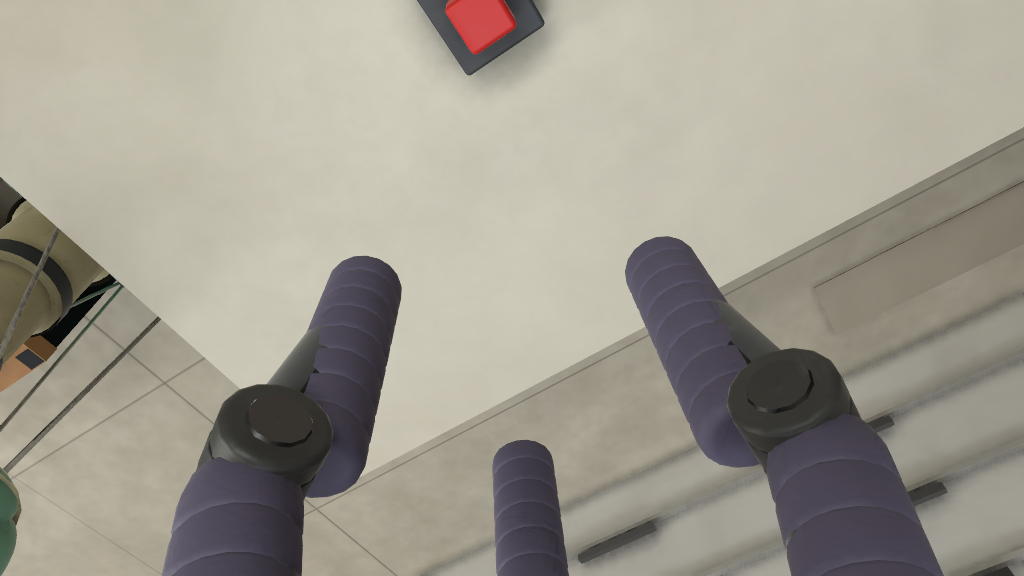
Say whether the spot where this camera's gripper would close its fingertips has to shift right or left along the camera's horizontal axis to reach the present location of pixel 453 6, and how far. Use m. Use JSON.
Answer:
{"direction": "left", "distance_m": 0.052}

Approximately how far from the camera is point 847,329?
1815 millimetres

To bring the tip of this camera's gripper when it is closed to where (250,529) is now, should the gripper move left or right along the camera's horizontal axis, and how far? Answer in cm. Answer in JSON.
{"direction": "left", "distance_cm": 2.8}

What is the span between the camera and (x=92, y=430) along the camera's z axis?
1.864m

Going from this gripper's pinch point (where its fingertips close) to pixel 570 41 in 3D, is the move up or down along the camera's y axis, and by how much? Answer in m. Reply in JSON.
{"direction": "up", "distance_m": 0.268}

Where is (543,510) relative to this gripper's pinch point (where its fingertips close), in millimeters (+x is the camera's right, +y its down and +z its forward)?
(5, 27, 6)

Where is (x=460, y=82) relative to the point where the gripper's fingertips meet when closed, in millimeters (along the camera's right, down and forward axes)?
(-55, -231, 571)

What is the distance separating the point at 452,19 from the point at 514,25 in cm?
5.5

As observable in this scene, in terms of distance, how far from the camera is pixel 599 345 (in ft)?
2.904

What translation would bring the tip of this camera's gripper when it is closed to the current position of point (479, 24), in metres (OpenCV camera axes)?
(-0.030, -0.249, 0.463)

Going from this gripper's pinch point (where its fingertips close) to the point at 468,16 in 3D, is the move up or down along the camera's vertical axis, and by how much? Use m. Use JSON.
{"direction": "up", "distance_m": 0.254}

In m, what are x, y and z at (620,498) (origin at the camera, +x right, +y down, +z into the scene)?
(0.327, 0.635, 2.032)

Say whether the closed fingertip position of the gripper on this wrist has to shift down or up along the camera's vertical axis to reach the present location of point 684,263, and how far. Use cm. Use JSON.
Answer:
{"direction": "up", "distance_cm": 2.1}

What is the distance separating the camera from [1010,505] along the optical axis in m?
1.438

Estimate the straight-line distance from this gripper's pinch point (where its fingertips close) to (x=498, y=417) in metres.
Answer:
1.824

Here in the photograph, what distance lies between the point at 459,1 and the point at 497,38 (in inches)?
1.76

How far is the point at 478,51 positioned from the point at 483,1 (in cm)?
4.2

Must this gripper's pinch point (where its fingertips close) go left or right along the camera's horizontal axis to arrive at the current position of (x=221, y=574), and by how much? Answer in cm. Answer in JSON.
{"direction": "left", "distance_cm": 2.9}

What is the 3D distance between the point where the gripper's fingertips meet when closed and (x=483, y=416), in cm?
182.0

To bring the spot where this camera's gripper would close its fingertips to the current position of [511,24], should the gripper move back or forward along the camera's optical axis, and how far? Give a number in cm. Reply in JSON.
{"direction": "forward", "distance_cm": 46.5}
